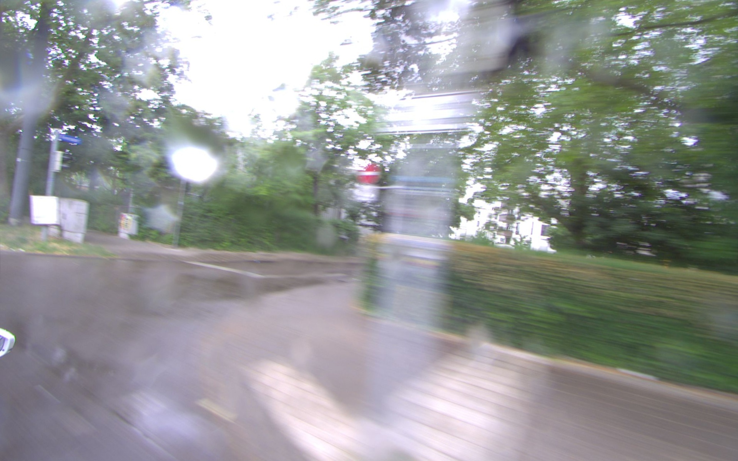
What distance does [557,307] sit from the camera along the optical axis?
18.1 ft

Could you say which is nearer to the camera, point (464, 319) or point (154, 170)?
point (464, 319)

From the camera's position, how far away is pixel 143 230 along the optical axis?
1645 centimetres

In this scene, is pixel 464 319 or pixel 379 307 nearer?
pixel 464 319

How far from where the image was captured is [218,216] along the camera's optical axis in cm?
1678

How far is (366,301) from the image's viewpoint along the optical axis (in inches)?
306

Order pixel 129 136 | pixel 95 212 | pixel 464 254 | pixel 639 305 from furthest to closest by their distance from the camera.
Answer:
1. pixel 129 136
2. pixel 95 212
3. pixel 464 254
4. pixel 639 305

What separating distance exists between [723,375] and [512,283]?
2659 millimetres

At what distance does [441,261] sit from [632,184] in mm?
17302

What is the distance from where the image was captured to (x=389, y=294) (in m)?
7.13

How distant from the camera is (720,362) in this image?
470 centimetres

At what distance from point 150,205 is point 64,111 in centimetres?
918

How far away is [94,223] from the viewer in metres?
18.6

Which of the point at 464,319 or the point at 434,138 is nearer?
the point at 434,138

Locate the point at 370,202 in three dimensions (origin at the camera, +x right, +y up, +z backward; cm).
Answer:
(-1, 103, -1047)

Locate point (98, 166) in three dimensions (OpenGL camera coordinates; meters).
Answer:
(-16.59, 4.33, -23.12)

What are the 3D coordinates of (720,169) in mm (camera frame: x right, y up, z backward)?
(5145, 1011, -5582)

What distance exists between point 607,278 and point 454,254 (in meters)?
2.23

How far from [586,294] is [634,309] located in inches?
23.9

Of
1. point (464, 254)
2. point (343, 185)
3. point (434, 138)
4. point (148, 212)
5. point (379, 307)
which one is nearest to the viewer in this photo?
point (434, 138)

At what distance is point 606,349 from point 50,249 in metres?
14.2

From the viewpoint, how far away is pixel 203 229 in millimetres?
16431

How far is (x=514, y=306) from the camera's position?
19.4 ft
